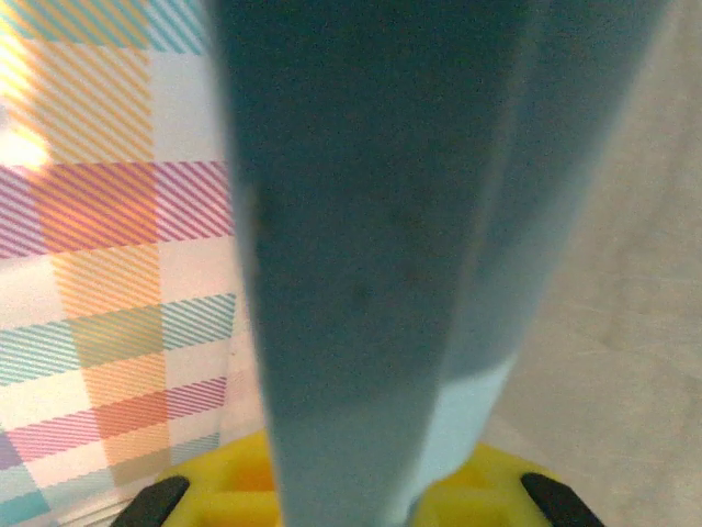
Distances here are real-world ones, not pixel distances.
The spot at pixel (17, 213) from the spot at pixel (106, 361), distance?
around 21.9 centimetres
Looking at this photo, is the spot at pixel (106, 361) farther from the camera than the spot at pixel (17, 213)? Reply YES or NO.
YES
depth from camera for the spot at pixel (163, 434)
around 65.5 centimetres
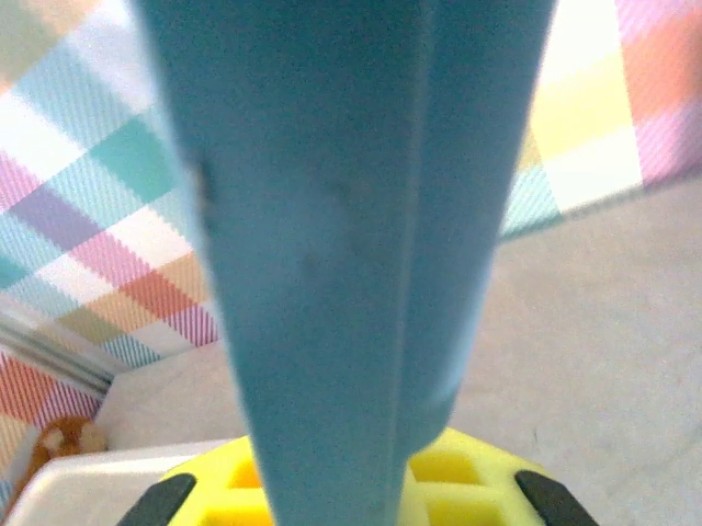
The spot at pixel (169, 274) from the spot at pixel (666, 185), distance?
around 63.5 centimetres
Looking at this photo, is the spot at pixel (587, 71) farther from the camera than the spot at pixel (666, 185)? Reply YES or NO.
NO
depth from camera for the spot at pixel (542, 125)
around 43.3 centimetres
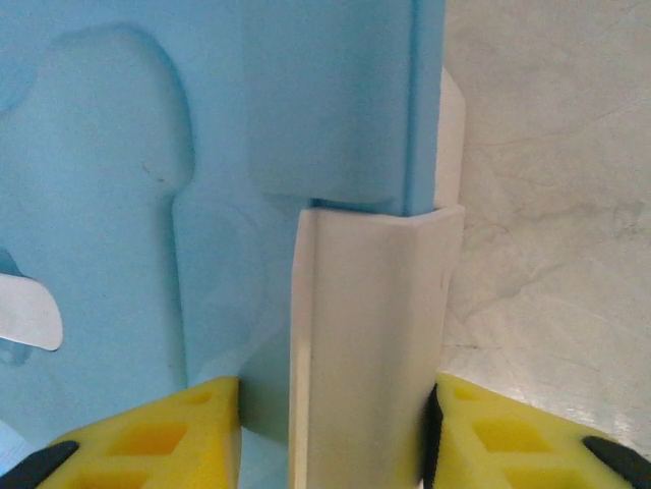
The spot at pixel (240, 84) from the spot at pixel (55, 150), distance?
around 6.6 centimetres
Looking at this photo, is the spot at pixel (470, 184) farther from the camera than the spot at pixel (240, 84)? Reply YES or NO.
YES
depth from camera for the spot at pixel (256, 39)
around 6.5 centimetres
